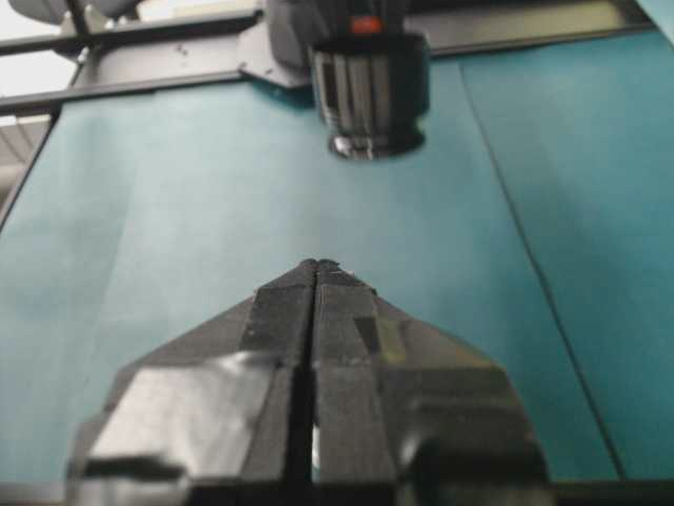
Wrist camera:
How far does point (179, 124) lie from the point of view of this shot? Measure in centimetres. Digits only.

74.2

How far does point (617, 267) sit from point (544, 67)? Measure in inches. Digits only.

13.6

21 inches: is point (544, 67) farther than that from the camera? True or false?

True.

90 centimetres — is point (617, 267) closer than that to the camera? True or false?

True.

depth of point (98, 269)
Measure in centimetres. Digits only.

56.1

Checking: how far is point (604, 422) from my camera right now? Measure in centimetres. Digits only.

39.6

